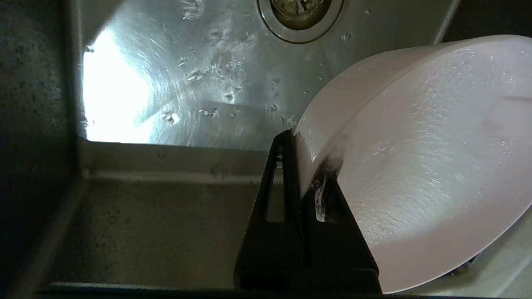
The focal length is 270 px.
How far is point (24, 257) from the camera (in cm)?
23.7
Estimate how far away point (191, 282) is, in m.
0.256
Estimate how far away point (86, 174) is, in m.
0.336
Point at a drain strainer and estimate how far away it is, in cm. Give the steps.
Pixel: (300, 20)
Edge pixels: (264, 21), (334, 21)
Size in pixels = 334 - 264 = 70 px
True size: about 9.3 cm
Distance = focal length * true size / size in pixels = 270 * 9.3 / 70 = 35.9 cm
